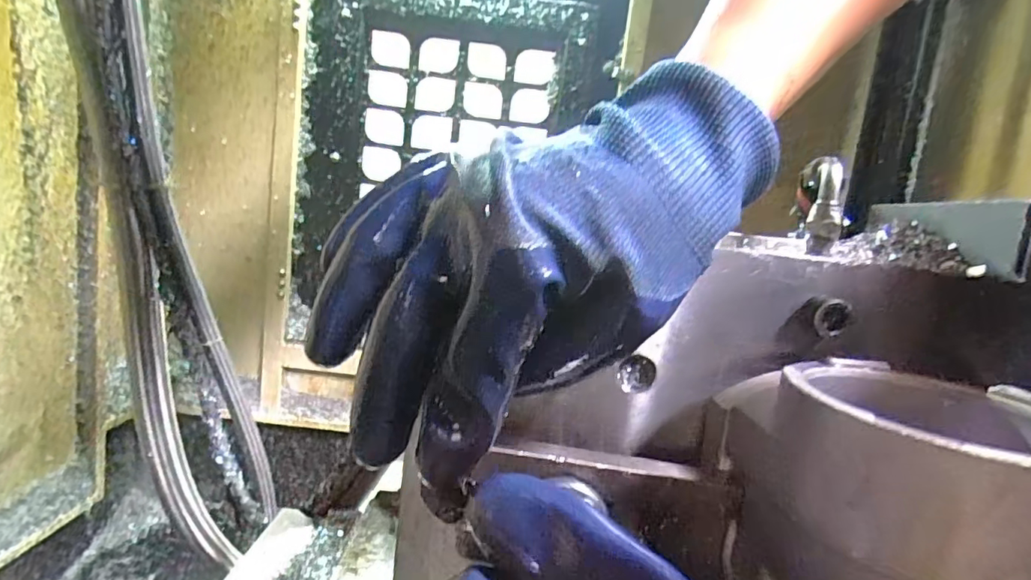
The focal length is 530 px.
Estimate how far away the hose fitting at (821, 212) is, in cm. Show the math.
Opposite edges: (821, 157), (821, 255)
True size ≈ 6.2 cm
Size in the image = 255 - 157 = 98 px
Depth = focal length × true size / size in the image = 530 × 6.2 / 98 = 33.5 cm
